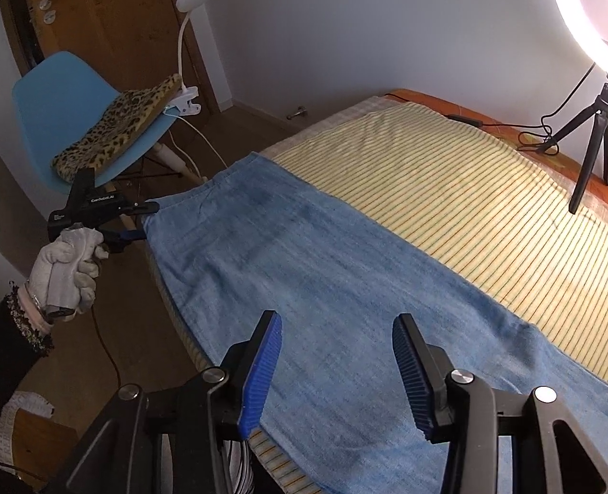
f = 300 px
[request] is pixel (385, 61) closer than 100 cm to the camera
[reply] Yes.
[request] is pixel (438, 131) closer than 100 cm to the camera
[reply] Yes.
[request] is pixel (368, 70) closer than 150 cm to the camera
[reply] Yes.
[request] is pixel (191, 95) closer than 100 cm to the camera
[reply] Yes.
[request] is pixel (389, 234) closer than 81 cm to the camera
[reply] Yes.
[request] is pixel (394, 401) closer than 13 cm to the camera
[reply] No.
[request] how far between pixel (394, 401) and pixel (389, 234)
(Unit: centimeters)
[reply] ~18.6 cm.
